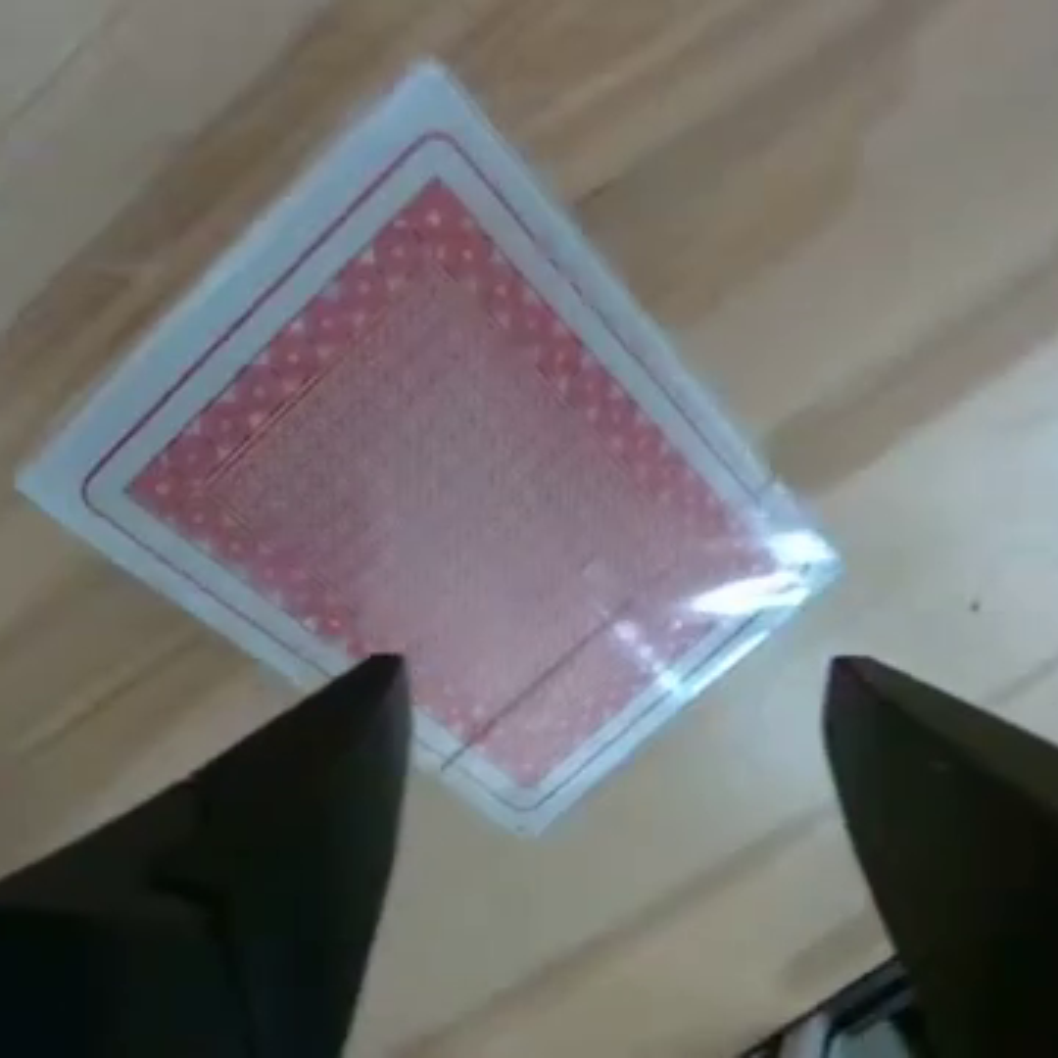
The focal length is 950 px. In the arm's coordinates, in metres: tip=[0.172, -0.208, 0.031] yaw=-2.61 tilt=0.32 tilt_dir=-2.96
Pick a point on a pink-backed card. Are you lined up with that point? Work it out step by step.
Pink-backed card: at (433, 483)
Spot straight below the gripper: (513, 528)
Error right in the image ~ -0.012 m
Error up in the image ~ 0.009 m
Image right, in the arm's axes = (cos(yaw), sin(yaw)) = (cos(-2.61), sin(-2.61)) = (-0.862, -0.507)
Image up, in the arm's axes = (-sin(yaw), cos(yaw)) = (0.507, -0.862)
Move = error right * image right + error up * image up = -0.012 * (-0.862, -0.507) + 0.009 * (0.507, -0.862) = (0.015, -0.002) m
Goal = tip + move = (0.172, -0.208) + (0.015, -0.002) = (0.187, -0.210) m
Distance to move = sqrt(0.015**2 + (-0.002)**2) = 0.015 m
Lined up (within 0.02 m)? 0.015 < 0.02, so yes
